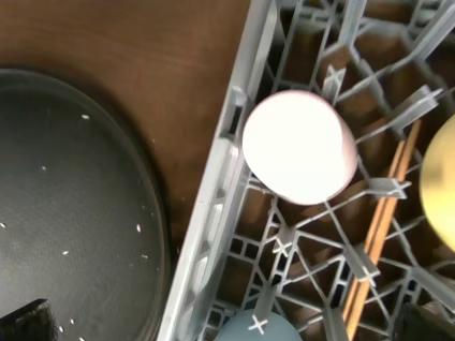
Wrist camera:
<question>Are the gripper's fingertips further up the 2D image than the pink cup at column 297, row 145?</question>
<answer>No</answer>
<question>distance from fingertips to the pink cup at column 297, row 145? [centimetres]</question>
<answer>About 12.7 centimetres</answer>
